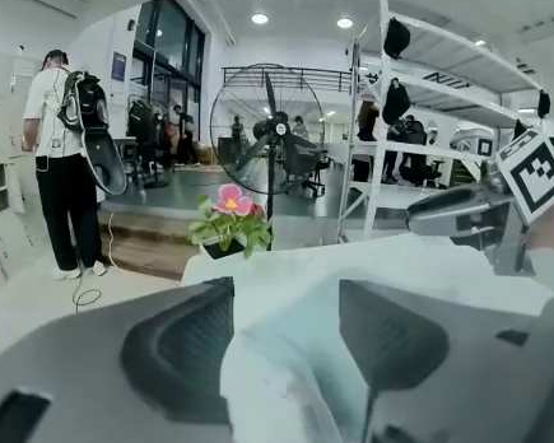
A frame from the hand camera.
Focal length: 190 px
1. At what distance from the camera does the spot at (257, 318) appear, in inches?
10 inches
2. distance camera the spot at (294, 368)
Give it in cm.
19 centimeters
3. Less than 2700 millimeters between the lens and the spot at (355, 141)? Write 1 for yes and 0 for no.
1
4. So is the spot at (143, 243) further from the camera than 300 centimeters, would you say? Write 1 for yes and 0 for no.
0
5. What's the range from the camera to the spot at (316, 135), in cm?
119 centimeters
